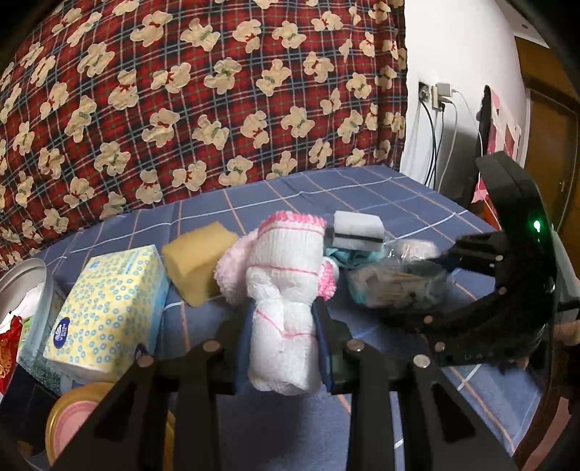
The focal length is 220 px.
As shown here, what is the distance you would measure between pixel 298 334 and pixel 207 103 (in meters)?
0.414

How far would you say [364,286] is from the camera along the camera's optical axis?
0.563ft

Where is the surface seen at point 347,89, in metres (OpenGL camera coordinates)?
(0.151, 0.374, -0.410)

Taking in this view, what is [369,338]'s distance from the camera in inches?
6.30

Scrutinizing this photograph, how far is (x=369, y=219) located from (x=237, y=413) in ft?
0.741

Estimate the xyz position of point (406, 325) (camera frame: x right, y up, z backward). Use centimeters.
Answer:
(9.5, -6.0, -14.5)

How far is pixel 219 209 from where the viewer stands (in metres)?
0.361

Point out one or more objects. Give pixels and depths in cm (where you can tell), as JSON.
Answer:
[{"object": "yellow patterned tissue box", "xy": [104, 311], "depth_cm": 11.6}, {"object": "red bear-print quilt", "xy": [181, 90], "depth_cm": 29.0}, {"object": "yellow sponge", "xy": [199, 260], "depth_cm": 16.6}, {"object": "blue checked sheet", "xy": [380, 195], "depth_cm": 39.2}, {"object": "metal tin", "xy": [25, 286]}, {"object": "yellow-rimmed lid", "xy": [76, 409]}]

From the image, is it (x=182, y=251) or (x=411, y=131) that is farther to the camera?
(x=411, y=131)

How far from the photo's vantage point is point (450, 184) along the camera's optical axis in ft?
2.223

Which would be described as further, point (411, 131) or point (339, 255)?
point (411, 131)

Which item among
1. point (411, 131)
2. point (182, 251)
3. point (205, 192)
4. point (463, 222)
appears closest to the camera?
point (182, 251)

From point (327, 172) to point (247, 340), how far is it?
47.7cm

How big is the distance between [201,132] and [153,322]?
1.152 feet

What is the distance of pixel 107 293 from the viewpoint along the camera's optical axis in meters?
0.130

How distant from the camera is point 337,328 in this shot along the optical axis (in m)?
0.089

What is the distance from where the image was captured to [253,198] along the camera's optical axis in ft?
1.292

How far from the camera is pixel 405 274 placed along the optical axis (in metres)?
0.167
